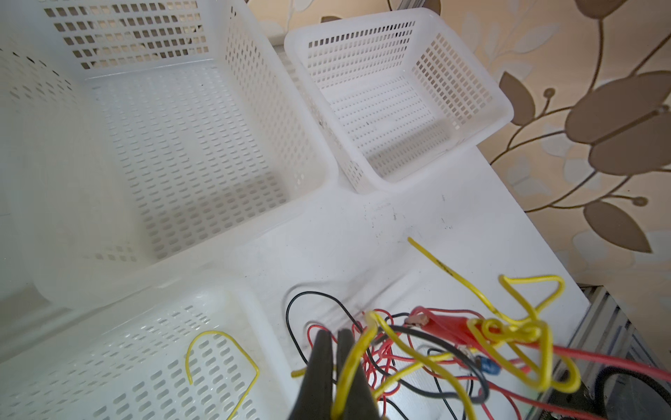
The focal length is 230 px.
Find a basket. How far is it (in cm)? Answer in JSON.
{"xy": [406, 101], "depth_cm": 49.8}
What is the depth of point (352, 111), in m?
0.446
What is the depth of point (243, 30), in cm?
32.0
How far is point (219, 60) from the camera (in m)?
0.386
